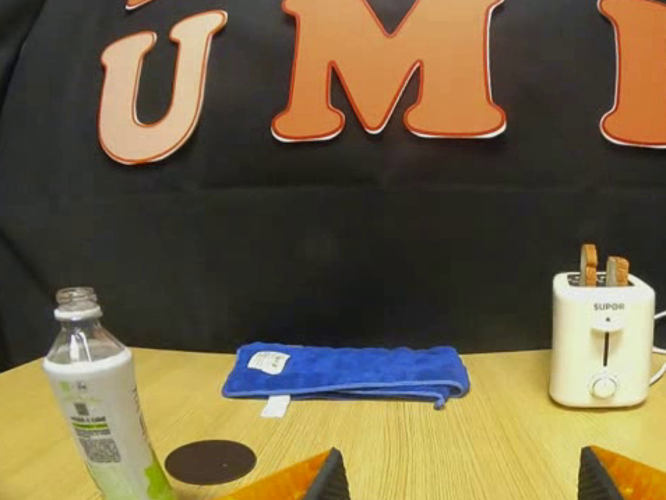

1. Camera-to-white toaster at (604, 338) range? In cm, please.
41.0
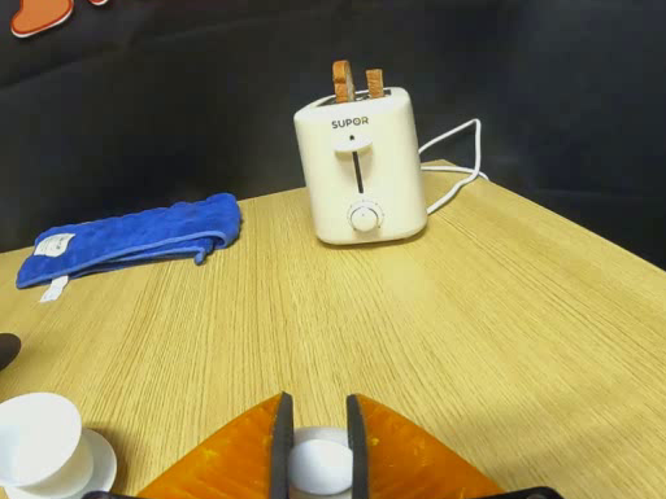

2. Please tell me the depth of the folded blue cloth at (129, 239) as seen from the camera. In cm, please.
52.5
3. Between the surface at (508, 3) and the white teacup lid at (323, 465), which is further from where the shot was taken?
surface at (508, 3)
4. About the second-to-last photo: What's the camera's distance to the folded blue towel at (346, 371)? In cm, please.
60.9
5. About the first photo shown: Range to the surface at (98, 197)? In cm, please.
78.8
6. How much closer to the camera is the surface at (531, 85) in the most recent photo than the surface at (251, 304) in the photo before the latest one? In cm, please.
18.5
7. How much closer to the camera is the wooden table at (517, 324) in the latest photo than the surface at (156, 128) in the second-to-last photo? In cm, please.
46.7
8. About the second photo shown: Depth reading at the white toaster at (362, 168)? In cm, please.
39.8
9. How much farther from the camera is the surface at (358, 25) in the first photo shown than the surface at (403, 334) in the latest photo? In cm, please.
36.1
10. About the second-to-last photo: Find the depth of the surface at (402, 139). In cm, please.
66.5
